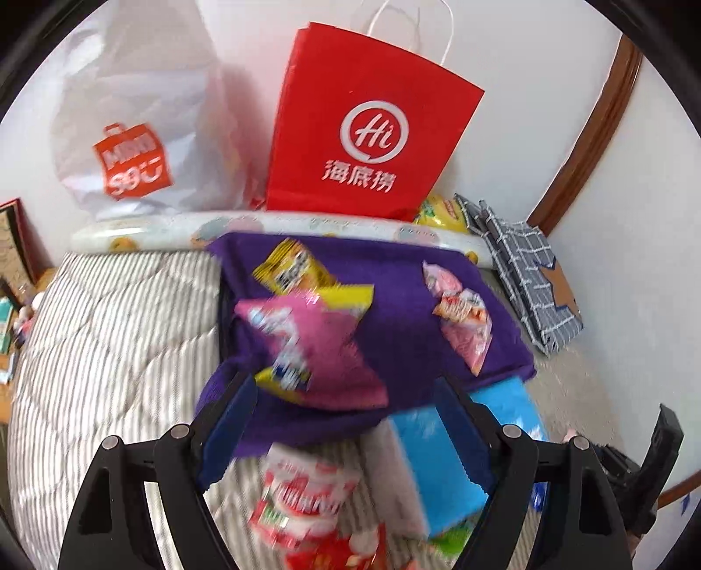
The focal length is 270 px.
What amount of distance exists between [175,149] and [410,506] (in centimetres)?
35.9

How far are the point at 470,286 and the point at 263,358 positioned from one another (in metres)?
0.291

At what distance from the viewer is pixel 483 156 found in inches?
17.15

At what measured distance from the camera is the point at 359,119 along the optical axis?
25.9cm

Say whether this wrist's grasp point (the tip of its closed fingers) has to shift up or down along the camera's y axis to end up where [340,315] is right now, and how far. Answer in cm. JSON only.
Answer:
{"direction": "up", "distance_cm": 2.7}

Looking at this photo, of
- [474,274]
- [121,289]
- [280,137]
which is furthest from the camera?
[474,274]

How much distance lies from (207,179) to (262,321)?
19.5 centimetres

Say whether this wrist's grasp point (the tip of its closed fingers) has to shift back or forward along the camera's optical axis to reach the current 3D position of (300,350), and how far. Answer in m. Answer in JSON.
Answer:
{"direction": "forward", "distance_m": 0.035}

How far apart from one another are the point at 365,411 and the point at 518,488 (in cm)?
15.5

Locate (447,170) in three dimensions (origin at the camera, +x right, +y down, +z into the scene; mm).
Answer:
(199, -265, 457)

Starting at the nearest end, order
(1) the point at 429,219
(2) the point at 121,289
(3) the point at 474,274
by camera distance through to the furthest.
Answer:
(2) the point at 121,289, (3) the point at 474,274, (1) the point at 429,219

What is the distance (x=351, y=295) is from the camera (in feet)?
0.684

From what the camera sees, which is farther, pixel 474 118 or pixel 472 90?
pixel 474 118

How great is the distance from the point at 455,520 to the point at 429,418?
75 millimetres

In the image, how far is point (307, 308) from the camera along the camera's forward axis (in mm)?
185

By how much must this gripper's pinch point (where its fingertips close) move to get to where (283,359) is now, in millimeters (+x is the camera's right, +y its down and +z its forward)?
(-41, 1, 42)

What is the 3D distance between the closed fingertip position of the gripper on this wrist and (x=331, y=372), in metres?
0.047

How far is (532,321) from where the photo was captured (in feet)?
1.169

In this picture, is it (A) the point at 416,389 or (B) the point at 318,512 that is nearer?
(B) the point at 318,512

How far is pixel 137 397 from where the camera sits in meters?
0.160

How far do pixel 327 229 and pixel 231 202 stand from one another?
129mm

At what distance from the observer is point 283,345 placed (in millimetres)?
172

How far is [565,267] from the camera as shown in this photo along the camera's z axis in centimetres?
53.6

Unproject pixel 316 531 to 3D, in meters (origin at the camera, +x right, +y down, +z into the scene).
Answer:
(-0.019, 0.143, 0.125)

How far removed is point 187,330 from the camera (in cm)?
21.3

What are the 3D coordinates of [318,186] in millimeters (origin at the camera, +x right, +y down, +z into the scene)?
(-36, -153, 323)
